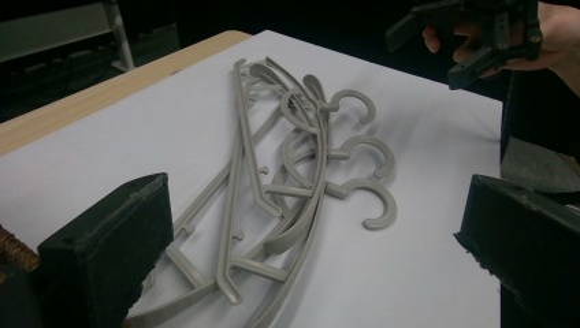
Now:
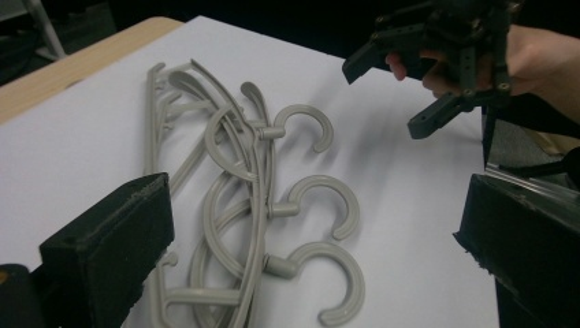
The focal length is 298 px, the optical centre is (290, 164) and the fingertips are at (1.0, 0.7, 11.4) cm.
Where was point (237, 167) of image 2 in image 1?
[305, 125]
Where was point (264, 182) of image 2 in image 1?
[325, 136]
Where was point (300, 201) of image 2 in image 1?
[350, 151]
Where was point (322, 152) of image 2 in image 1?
[367, 124]
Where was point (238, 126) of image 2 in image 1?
[303, 102]
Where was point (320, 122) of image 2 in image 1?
[366, 103]
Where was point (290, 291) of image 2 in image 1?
[342, 207]
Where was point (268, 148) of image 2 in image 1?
[326, 119]
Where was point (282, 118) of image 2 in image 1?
[337, 98]
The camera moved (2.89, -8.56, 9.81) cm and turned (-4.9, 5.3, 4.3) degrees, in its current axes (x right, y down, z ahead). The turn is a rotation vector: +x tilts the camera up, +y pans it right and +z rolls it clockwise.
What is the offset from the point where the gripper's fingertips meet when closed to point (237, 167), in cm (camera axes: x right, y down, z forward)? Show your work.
Match in image 1: (305, 125)
Lens distortion: small
Corrected for the turn = (305, 125) rotated by (4.9, -5.3, -4.3) degrees = (273, 99)
Parallax in y = 99 − 167 = -68 px
Pixels from centre = 99 − 164 = -65 px
Depth = (focal length × move down − pixels from centre × move ahead) / parallax = (298 × (-8.56) − (-65) × 9.81) / (-68) = (-2550.88 − (-637.65)) / (-68) = -1913.23 / (-68) = 28.1 cm
Right of the camera = (x − centre x) × depth / focal length = (237 − 290) × 28.1 / 298 = -5.0 cm
Down from the camera = (y − centre y) × depth / focal length = (167 − 164) × 28.1 / 298 = 0.3 cm
Offset = (right, down, depth) − fingertips = (-5.0, 0.3, 28.1) − (1.0, 0.7, 11.4) = (-6.0, -0.4, 16.7) cm
Between the fingers? no
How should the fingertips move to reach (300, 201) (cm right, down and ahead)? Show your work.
Match in image 1: (350, 151)
Lens distortion: small
Corrected for the turn = (350, 151) rotated by (4.9, -5.3, -4.3) degrees = (320, 122)
Parallax in y = 122 − 201 = -79 px
Pixels from centre = 122 − 164 = -42 px
Depth = (focal length × move down − pixels from centre × move ahead) / parallax = (298 × (-8.56) − (-42) × 9.81) / (-79) = (-2550.88 − (-412.02)) / (-79) = -2138.86 / (-79) = 27.1 cm
Right of the camera = (x − centre x) × depth / focal length = (300 − 290) × 27.1 / 298 = 0.9 cm
Down from the camera = (y − centre y) × depth / focal length = (201 − 164) × 27.1 / 298 = 3.4 cm
Offset = (right, down, depth) − fingertips = (0.9, 3.4, 27.1) − (1.0, 0.7, 11.4) = (-0.1, 2.7, 15.7) cm
Between the fingers? no
